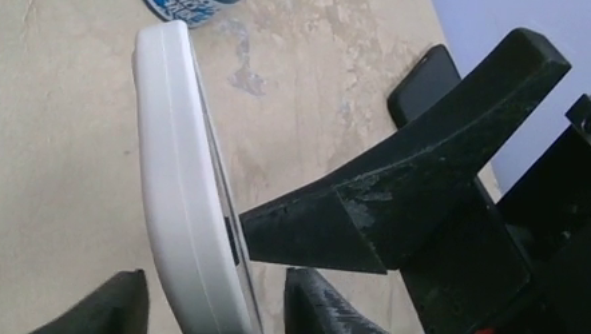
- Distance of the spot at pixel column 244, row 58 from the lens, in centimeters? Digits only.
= 40
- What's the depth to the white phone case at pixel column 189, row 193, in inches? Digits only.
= 4
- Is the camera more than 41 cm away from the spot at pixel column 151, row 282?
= no
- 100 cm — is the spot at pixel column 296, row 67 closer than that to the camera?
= yes
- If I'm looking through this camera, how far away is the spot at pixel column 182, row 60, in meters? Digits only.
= 0.11
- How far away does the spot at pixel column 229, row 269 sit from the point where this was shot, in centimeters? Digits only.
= 9
